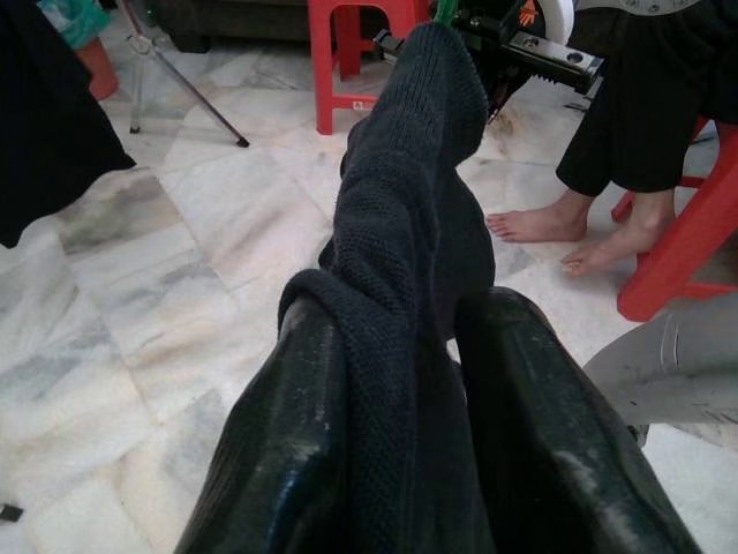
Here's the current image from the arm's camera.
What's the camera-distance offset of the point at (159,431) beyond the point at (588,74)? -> approx. 72.5 cm
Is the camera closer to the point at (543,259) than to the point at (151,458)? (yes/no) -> no
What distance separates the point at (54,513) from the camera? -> approx. 85.7 cm
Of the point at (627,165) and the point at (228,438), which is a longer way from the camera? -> the point at (627,165)
